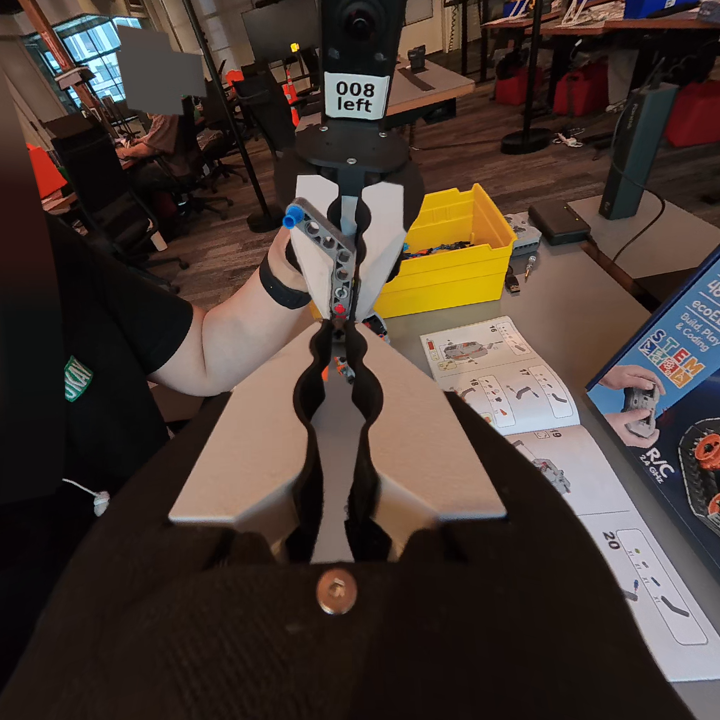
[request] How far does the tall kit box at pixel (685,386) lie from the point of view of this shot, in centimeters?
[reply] 27.2
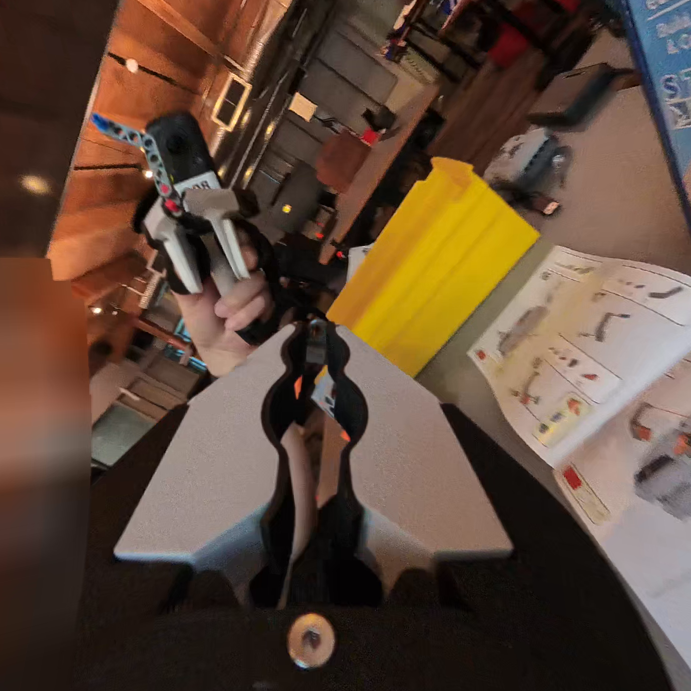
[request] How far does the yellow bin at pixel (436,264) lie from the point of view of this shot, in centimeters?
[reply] 42.3
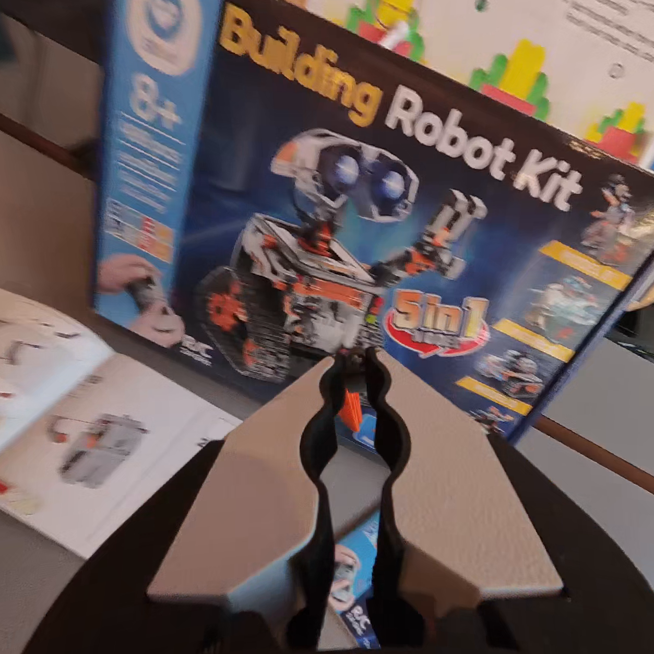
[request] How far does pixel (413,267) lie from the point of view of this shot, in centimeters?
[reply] 24.5
